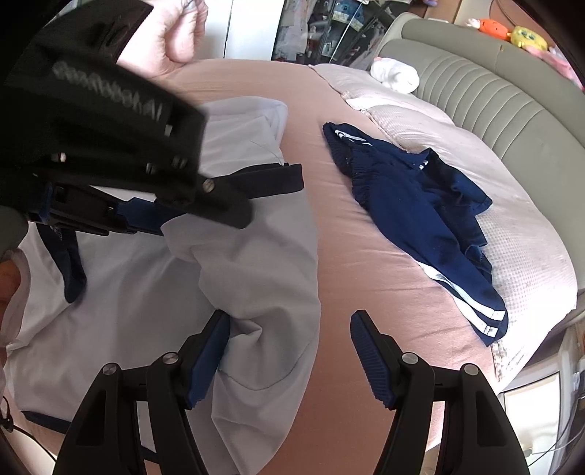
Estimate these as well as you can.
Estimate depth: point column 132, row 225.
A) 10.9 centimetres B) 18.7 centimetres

A

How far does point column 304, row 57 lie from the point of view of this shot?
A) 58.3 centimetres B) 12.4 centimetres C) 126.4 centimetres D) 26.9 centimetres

C

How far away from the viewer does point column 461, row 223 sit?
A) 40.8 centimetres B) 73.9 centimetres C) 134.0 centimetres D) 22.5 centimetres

D

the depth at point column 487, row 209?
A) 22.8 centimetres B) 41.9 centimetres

A

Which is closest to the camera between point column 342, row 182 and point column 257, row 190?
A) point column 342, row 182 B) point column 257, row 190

B

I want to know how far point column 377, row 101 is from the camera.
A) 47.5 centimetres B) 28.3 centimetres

A

